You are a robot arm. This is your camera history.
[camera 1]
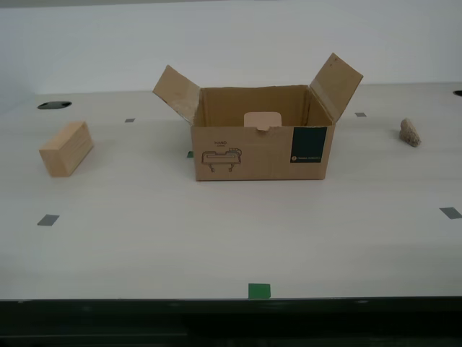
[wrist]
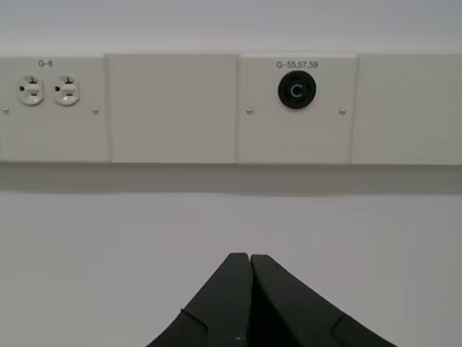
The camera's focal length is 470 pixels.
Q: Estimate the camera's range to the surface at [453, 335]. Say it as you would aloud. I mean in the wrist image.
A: Sixty-one centimetres
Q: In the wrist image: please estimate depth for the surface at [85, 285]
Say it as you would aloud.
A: Fifty-three centimetres
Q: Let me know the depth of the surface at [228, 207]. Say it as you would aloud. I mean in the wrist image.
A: Fifty-two centimetres
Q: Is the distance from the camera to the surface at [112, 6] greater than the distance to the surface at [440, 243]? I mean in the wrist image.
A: Nope
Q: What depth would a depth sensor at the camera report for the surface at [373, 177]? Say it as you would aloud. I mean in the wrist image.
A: Fifty-three centimetres
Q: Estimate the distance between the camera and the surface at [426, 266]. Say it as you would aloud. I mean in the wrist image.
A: Fifty-seven centimetres
